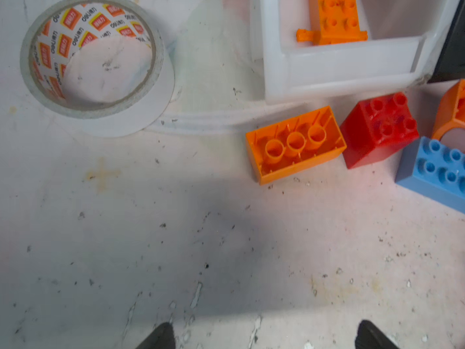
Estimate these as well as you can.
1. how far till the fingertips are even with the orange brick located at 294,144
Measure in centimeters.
9.7
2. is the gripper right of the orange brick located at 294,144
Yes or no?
no
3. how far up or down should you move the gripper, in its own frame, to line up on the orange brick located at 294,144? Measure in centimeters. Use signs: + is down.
-4.9
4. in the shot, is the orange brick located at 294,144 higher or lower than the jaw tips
higher
